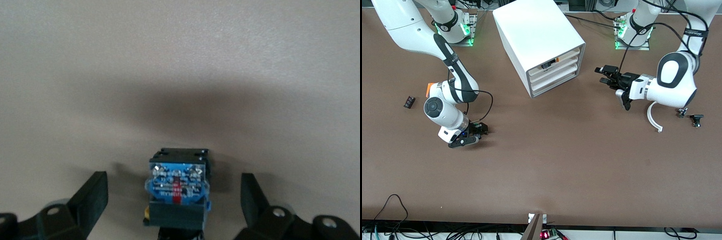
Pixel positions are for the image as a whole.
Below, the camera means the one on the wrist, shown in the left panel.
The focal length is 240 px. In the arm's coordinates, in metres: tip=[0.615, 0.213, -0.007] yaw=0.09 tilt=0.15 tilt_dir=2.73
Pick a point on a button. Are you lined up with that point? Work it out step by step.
Button: at (177, 185)
Going straight down, the gripper lands at: (176, 179)
Gap right in the picture ≈ 0.007 m
Gap up in the picture ≈ 0.011 m (measured parallel to the ground, though from here the point appears below the landing spot)
Picture right, in the arm's axes = (cos(yaw), sin(yaw)) = (cos(0.09), sin(0.09)) = (0.996, 0.090)
Picture up, in the arm's axes = (-sin(yaw), cos(yaw)) = (-0.090, 0.996)
Move = gap right * picture right + gap up * picture up = 0.007 * (0.996, 0.090) + 0.011 * (-0.090, 0.996) = (0.006, 0.012) m
New position = tip + move = (0.615, 0.213) + (0.006, 0.012) = (0.621, 0.225) m
Distance to move = sqrt(0.006^2 + 0.012^2) = 0.013 m
Lined up (within 0.02 m)? 0.013 < 0.02, so yes
